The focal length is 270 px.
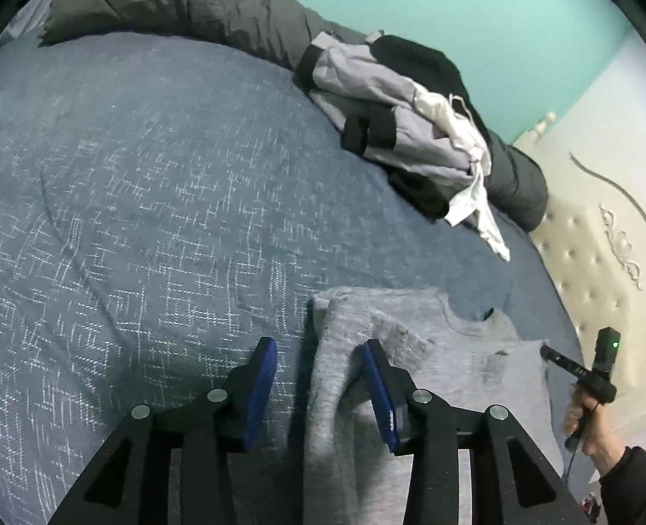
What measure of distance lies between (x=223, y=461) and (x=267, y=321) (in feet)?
0.338

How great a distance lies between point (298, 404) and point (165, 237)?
125 mm

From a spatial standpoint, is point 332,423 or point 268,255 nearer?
point 332,423

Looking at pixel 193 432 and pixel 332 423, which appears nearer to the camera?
pixel 193 432

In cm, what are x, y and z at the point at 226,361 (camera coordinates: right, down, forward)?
(-5.0, 5.0, 12.4)

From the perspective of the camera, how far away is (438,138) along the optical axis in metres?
0.363

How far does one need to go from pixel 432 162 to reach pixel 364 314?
1.122 feet

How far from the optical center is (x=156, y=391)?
95mm

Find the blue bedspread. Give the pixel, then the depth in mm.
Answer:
[166,217], 149 mm

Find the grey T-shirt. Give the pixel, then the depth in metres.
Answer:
[448,368], 0.200 metres

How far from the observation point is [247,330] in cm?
14.2

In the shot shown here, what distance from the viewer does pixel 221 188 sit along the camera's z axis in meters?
0.189

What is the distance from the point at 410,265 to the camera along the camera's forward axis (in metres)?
0.278

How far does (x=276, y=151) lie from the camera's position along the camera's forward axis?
259 mm

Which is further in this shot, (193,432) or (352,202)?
(352,202)

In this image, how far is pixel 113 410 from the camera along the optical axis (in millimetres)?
77

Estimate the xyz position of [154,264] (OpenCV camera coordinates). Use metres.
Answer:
(-0.095, 0.000, 0.130)

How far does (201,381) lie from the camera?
0.364 feet

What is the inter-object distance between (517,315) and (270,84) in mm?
602
